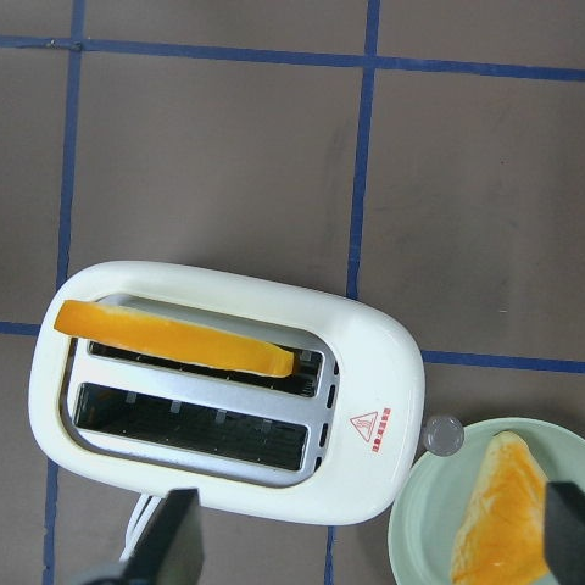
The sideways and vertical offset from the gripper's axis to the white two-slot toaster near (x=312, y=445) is 0.021 m to the left and 0.040 m down.
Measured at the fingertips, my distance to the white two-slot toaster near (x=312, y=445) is 0.157 m.
